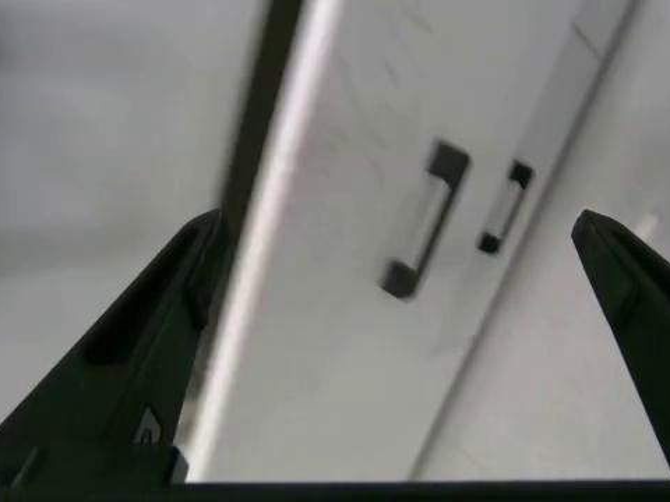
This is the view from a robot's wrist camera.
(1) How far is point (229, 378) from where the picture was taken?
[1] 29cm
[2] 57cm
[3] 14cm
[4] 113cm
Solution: [1]
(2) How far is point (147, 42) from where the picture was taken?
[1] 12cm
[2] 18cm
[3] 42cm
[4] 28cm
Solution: [2]
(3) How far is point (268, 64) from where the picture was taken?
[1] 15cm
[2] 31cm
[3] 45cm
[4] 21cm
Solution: [4]
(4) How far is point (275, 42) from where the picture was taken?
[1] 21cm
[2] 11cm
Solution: [1]
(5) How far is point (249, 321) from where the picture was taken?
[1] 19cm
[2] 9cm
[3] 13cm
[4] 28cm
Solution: [4]
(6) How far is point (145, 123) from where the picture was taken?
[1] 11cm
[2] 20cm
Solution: [2]
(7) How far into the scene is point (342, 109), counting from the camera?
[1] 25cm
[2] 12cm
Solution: [1]
